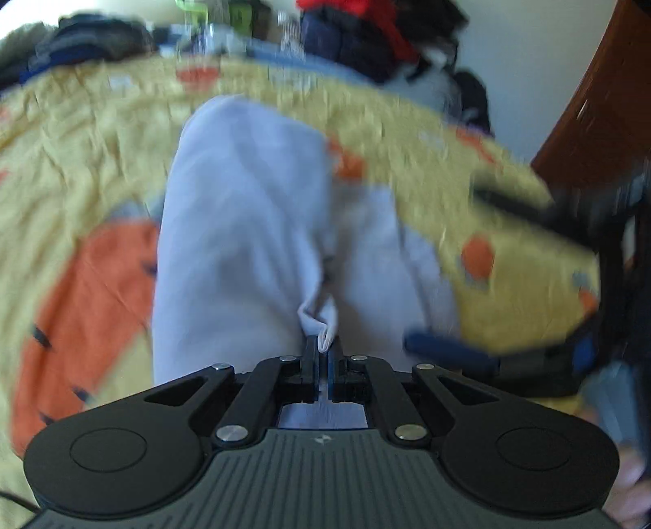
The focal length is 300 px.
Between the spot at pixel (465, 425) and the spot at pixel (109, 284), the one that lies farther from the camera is the spot at pixel (109, 284).
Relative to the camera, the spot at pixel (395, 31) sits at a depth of 1117 millimeters.
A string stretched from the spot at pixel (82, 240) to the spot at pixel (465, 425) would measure 258 millimeters.
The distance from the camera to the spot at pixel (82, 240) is 182 millimeters.
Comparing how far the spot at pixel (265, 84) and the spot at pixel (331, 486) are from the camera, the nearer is the spot at pixel (331, 486).
